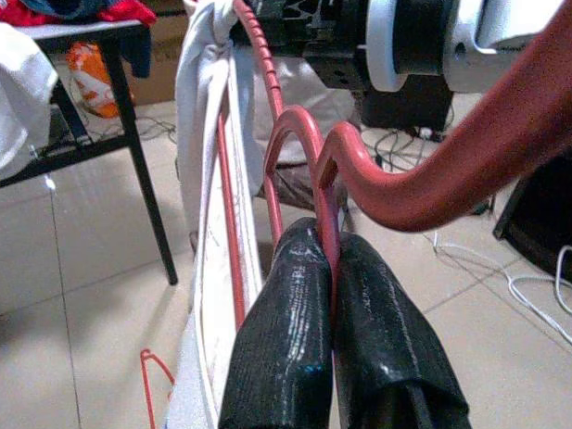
Now find how far pixel (46,27) is from the hook at pixel (296,114).
A. 0.741 meters B. 1.184 meters C. 1.890 meters D. 0.464 meters

A

Now find how far pixel (321,200) is from pixel (267,321).
A. 0.068 meters B. 0.034 meters C. 0.017 meters D. 0.138 meters

B

Now find how far pixel (321,178) is from pixel (479,267).
A. 0.668 meters B. 0.358 meters C. 2.319 meters D. 1.244 meters

D

Now find how far pixel (331,193) is from pixel (486,42).
A. 0.258 meters B. 0.130 meters C. 0.516 meters D. 0.065 meters

B

